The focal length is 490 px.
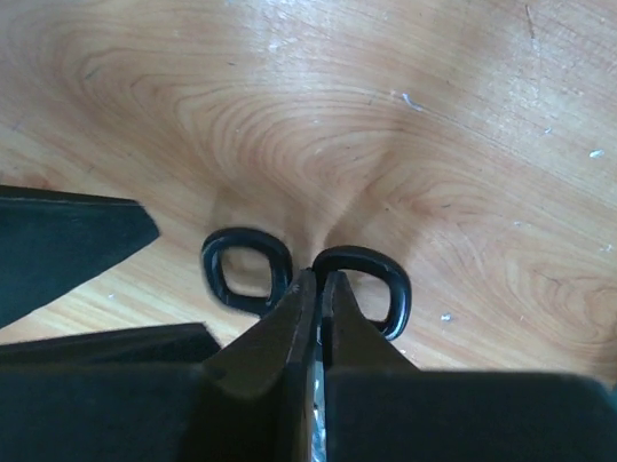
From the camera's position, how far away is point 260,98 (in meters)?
0.141

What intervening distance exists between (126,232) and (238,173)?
37mm

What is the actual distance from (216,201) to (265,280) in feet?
0.106

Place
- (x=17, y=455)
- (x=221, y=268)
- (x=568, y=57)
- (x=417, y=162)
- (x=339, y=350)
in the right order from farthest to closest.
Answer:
(x=221, y=268), (x=417, y=162), (x=568, y=57), (x=339, y=350), (x=17, y=455)

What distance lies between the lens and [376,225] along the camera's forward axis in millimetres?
154

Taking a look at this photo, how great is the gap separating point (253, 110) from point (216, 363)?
8.3 centimetres

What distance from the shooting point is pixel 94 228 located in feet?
0.447

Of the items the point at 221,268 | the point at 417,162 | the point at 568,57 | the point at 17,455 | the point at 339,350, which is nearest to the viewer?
the point at 17,455

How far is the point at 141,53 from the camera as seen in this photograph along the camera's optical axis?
0.142m

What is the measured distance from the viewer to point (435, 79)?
129 mm

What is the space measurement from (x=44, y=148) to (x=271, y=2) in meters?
0.090

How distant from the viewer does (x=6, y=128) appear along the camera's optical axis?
0.535ft

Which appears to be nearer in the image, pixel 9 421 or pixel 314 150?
pixel 9 421

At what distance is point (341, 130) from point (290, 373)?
0.083 m

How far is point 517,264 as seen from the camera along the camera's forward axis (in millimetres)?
151

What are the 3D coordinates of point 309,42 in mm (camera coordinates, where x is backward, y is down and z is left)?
(-131, -50, 0)

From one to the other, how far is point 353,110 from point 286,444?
3.86 inches

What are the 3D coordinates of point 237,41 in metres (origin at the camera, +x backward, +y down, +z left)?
(-0.135, -0.052, 0.019)

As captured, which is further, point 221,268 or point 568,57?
point 221,268

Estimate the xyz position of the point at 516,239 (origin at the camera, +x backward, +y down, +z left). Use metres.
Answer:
(-0.146, 0.003, -0.064)

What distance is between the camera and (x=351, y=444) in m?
0.031

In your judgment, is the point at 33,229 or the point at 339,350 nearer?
the point at 339,350

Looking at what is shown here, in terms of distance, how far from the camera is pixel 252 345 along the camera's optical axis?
8.9cm
